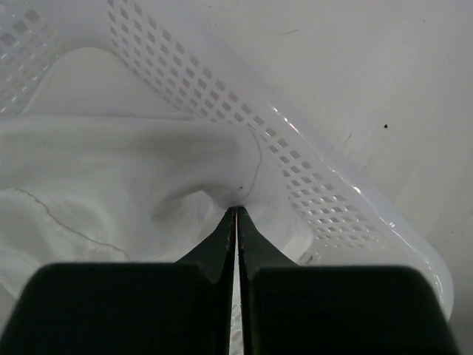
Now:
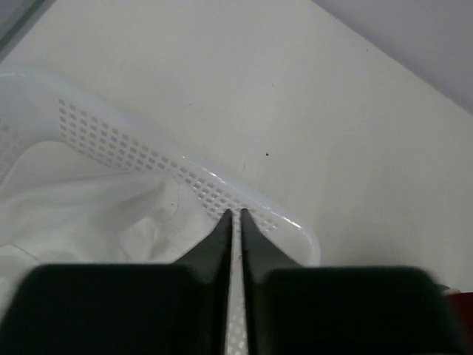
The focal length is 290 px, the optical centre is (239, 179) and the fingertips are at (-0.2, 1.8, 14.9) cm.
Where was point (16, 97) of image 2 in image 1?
out of view
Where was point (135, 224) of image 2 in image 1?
[185, 197]
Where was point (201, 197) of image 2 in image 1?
[285, 176]
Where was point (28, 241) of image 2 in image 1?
[39, 186]
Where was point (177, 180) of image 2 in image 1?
[258, 143]
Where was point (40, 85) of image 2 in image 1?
out of view
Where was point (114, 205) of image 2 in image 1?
[159, 164]
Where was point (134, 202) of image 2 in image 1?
[188, 165]
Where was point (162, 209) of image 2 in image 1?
[230, 184]
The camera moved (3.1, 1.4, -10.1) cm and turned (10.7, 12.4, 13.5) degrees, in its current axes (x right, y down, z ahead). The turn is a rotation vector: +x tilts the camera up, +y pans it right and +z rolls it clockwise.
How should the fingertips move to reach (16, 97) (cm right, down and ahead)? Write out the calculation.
Match in image 1: out of view, so can't triangulate
Depth ≈ 24.2 cm
Right of the camera ≈ -18.8 cm
Down from the camera ≈ -7.0 cm
From the fingertips = (right, down, depth) - fingertips = (-18.8, -7.0, 24.2) - (-0.2, 1.8, 14.9) = (-18.6, -8.8, 9.3) cm
Between the fingers? no
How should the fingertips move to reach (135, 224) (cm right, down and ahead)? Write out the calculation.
Match in image 1: (185, 197)
Lens distortion: small
Corrected for the turn = (185, 197) rotated by (-10.7, -12.4, -13.5) degrees = (127, 277)
Disparity in y = 277 - 224 = 53 px
Pixels from centre = 277 - 179 = 98 px
Depth = (focal length * move down - pixels from centre * move ahead) / disparity = (290 * 1.4 - 98 * (-10.1)) / 53 = (406 - (-989.8)) / 53 = 1395.8 / 53 = 26.3 cm
Right of the camera = (x - centre x) * depth / focal length = (135 - 239) * 26.3 / 290 = -9.4 cm
Down from the camera = (y - centre y) * depth / focal length = (224 - 179) * 26.3 / 290 = 4.1 cm
From the fingertips = (right, down, depth) - fingertips = (-9.4, 4.1, 26.3) - (-0.2, 1.8, 14.9) = (-9.2, 2.3, 11.4) cm
Between the fingers? no
